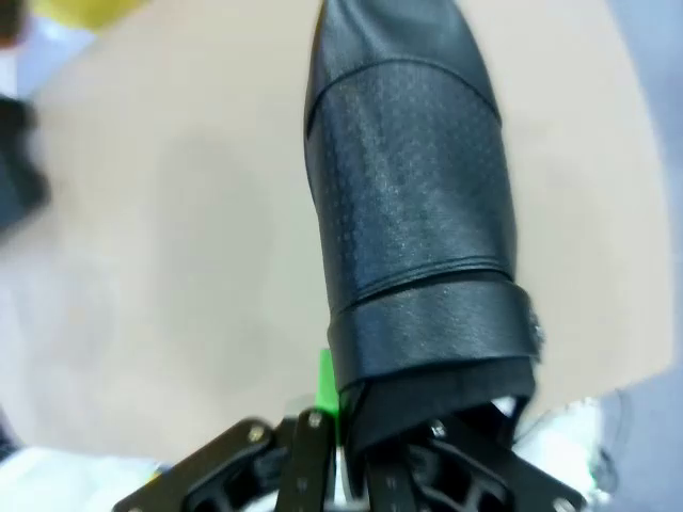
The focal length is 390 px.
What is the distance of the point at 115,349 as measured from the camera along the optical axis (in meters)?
0.451

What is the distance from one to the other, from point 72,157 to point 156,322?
24.8cm

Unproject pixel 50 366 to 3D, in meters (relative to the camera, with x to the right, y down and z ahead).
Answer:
(-0.475, 0.168, 0.491)

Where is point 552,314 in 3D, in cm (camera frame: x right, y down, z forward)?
(21.2, 5.1, 34.8)

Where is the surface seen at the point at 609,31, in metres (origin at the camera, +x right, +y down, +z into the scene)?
(0.276, -0.238, 0.275)

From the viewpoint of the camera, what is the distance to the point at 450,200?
11.3cm

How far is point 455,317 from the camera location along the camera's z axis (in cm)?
10.0

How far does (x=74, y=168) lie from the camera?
410 mm

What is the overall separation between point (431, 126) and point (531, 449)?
1.784 ft

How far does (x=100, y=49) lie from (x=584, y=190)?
0.581 m

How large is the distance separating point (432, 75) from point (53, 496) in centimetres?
93.6

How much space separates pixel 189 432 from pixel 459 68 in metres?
0.508

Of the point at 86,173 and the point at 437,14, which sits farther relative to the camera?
the point at 86,173

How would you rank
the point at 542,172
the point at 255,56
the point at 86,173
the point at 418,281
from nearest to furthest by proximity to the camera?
the point at 418,281 < the point at 542,172 < the point at 255,56 < the point at 86,173

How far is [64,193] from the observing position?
1.378ft

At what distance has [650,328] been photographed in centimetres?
32.9

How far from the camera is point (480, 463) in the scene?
0.078m

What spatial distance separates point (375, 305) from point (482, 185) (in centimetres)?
5.2

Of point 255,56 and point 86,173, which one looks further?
point 86,173

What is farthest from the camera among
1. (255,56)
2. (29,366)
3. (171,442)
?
(29,366)

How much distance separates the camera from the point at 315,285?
383 millimetres

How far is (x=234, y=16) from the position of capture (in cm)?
34.1

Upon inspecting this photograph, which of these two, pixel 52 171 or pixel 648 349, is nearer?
pixel 648 349
